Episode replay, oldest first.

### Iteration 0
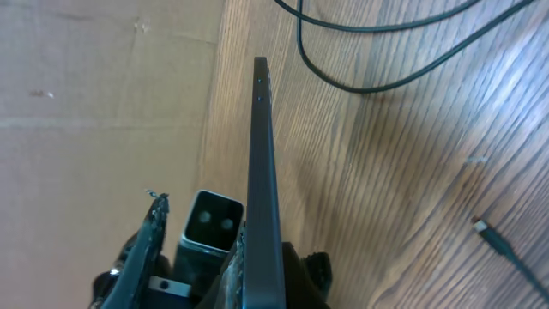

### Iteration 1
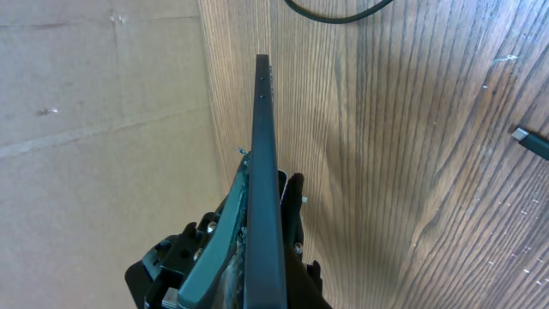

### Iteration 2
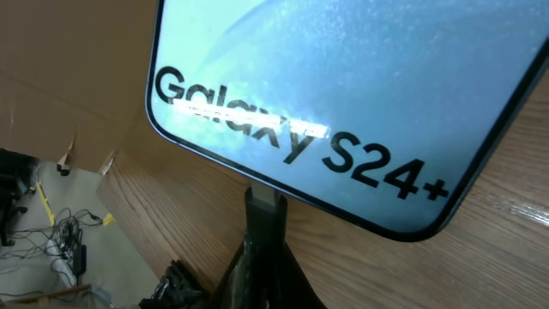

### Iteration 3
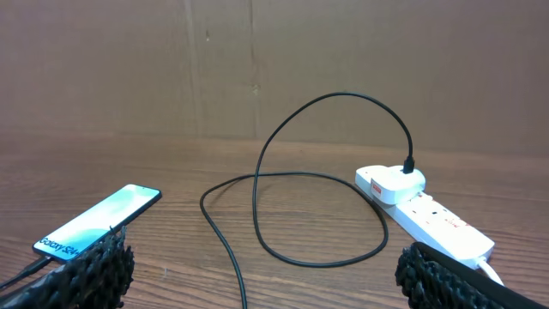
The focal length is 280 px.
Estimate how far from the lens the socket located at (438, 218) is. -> 34.5 cm
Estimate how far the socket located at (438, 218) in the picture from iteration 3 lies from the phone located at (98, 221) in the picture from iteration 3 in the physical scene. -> 45.3 cm
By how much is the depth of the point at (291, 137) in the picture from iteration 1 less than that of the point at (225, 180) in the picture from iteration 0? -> 10.5 cm
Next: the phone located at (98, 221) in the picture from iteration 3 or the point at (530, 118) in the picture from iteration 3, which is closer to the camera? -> the phone located at (98, 221) in the picture from iteration 3
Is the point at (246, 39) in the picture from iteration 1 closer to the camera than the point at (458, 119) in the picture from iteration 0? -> no
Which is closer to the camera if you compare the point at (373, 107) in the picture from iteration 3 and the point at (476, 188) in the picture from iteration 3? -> the point at (476, 188) in the picture from iteration 3
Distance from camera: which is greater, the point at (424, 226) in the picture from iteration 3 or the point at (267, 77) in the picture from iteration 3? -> the point at (267, 77) in the picture from iteration 3
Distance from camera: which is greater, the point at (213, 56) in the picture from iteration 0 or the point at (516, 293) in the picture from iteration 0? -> the point at (213, 56) in the picture from iteration 0
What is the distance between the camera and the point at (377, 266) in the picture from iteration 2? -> 36.5 cm
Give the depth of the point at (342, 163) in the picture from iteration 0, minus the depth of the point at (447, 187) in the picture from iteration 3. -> -14.5 cm
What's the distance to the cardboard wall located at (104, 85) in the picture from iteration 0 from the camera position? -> 37.8 cm
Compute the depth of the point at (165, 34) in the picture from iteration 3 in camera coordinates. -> 60.4 cm
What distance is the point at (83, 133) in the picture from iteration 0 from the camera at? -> 38.7 cm
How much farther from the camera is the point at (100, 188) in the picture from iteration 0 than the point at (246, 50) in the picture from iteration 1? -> 6.1 cm
